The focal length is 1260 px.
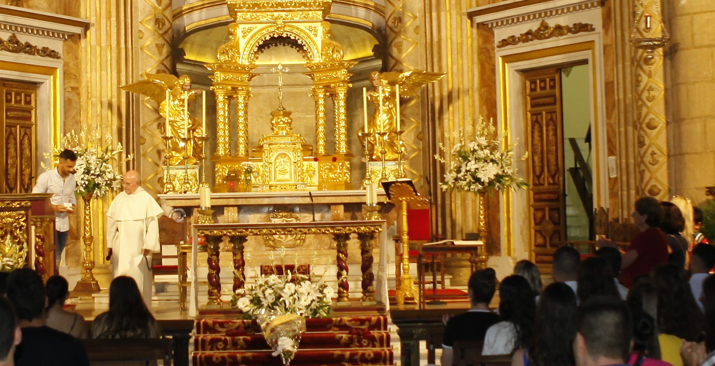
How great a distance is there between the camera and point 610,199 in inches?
623

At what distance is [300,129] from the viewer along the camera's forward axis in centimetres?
2145

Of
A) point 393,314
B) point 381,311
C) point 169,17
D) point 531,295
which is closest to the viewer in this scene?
point 531,295

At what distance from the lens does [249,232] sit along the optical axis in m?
12.9

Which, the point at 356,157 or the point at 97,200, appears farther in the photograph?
the point at 356,157

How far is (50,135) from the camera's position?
17814 mm

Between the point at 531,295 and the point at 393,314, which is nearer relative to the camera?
the point at 531,295

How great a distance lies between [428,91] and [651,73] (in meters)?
4.93

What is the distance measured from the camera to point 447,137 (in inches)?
723

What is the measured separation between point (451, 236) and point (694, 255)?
10015 millimetres

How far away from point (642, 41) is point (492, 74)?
4977 millimetres

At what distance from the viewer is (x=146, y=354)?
7.34 metres

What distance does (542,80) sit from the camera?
701 inches

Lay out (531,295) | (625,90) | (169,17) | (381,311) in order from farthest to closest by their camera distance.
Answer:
(169,17) → (625,90) → (381,311) → (531,295)

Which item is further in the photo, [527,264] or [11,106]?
[11,106]

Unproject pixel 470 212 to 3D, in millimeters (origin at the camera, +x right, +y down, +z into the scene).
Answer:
(1576, 401, 17865)

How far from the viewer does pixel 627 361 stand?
423cm

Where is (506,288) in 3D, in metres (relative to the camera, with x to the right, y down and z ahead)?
(0.78, 0.55, 6.73)

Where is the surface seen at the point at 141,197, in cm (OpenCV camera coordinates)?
(-228, 16, 1326)

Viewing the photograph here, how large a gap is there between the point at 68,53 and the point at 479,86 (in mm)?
5974

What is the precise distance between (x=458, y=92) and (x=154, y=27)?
15.3 ft

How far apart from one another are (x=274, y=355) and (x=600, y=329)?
296 inches

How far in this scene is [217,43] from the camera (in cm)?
2107
